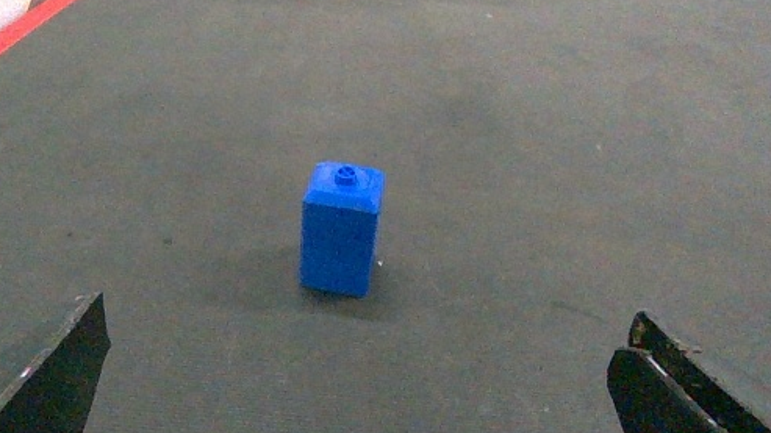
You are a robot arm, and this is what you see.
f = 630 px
[INFO] the blue block at pixel (341,229) measured width: 48 millimeters
[INFO] the blue block at pixel (341,229) overall length: 84 millimeters
[INFO] the blue block at pixel (341,229) distance to camera: 382 millimeters
